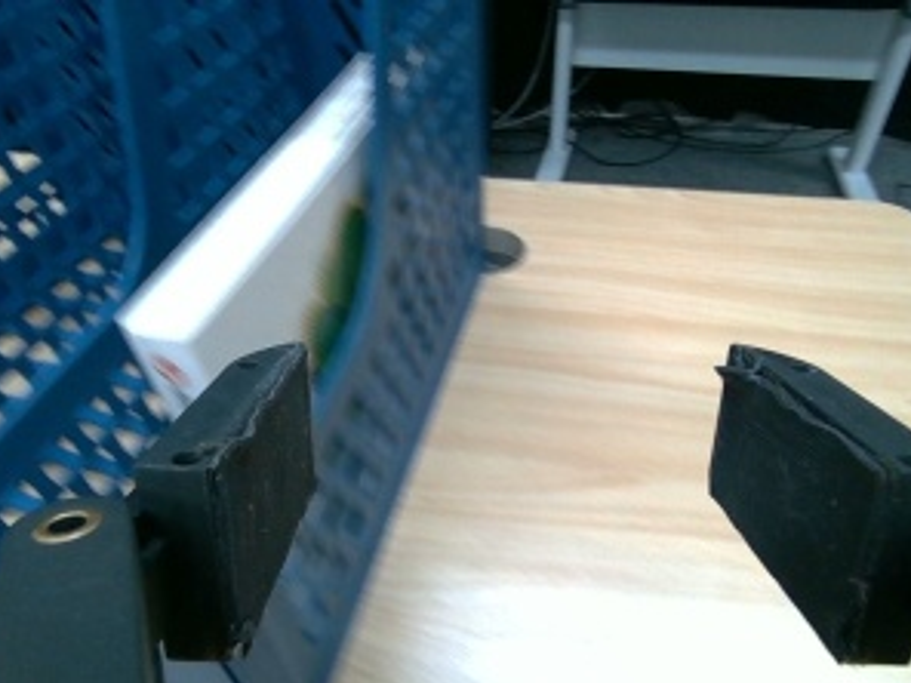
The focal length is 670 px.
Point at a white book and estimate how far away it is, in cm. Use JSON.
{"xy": [247, 293], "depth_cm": 15.7}
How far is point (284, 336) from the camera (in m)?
0.175
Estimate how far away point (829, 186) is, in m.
1.617
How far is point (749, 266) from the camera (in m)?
0.359
